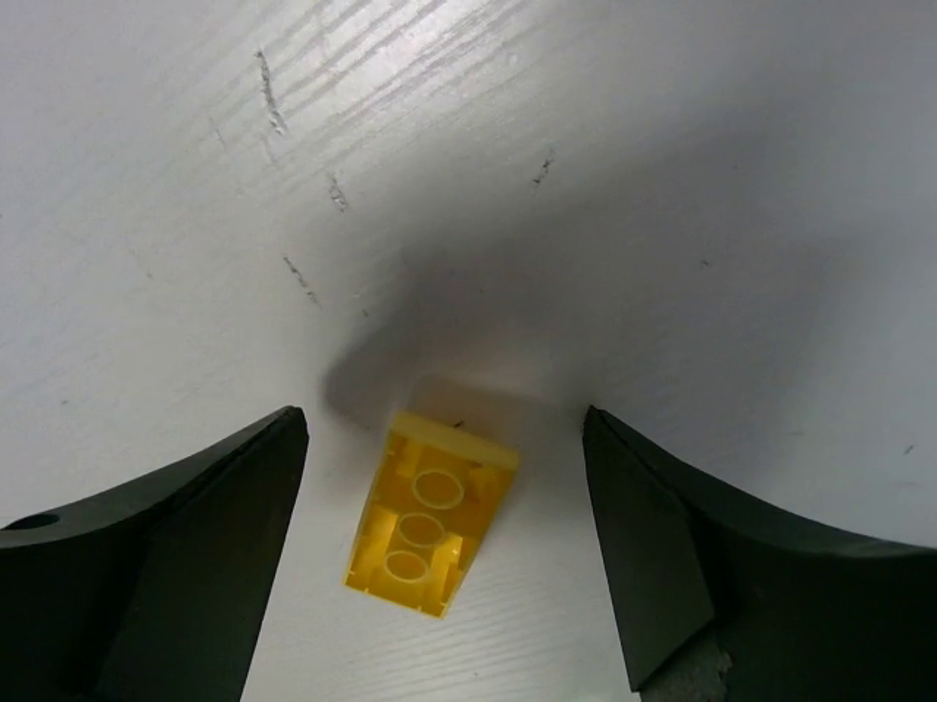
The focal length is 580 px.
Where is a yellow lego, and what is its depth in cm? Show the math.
Location: (444, 478)
Opposite edges: (368, 495), (483, 535)
Size in the image = sqrt((483 - 368)^2 + (535 - 495)^2) = 122 px
Real size: about 3.1 cm
Distance = focal length * real size / size in the image = 580 * 3.1 / 122 = 14.7 cm
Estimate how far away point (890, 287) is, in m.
0.122
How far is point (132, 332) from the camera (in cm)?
15.9
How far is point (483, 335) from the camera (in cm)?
14.3
